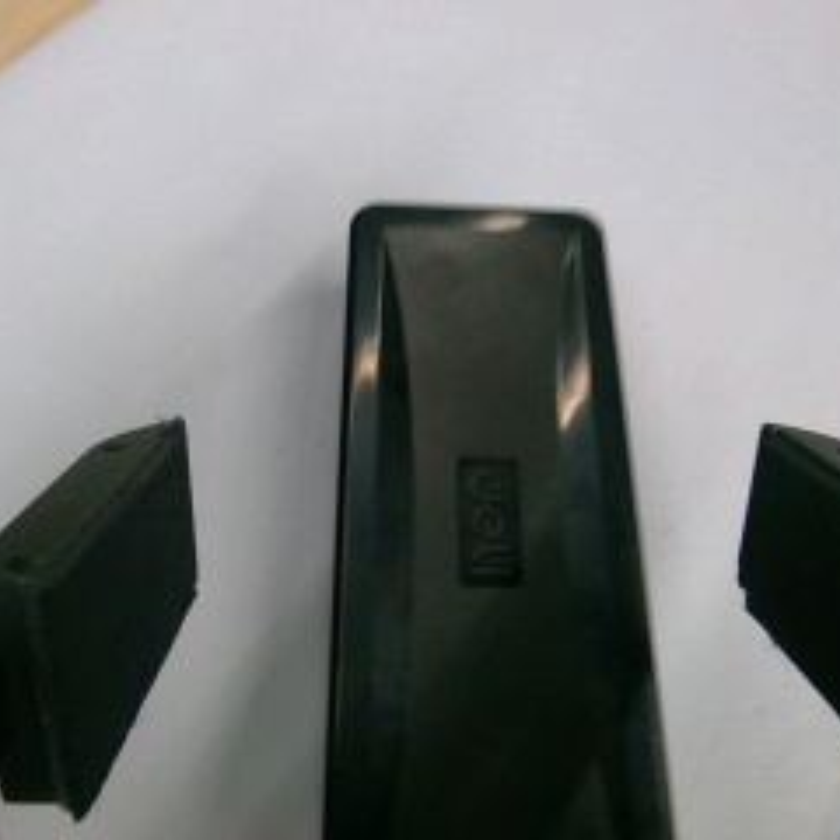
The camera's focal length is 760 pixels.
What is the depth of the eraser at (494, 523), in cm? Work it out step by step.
Real span ≈ 4.7 cm
Endpoints: (341, 523), (635, 523)
Apparent span = 635 - 341 = 294 px
Depth = focal length · real span / apparent span = 760 · 4.7 / 294 = 12.1 cm
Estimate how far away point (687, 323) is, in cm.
17.3
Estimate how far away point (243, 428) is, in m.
0.157
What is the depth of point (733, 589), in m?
0.148
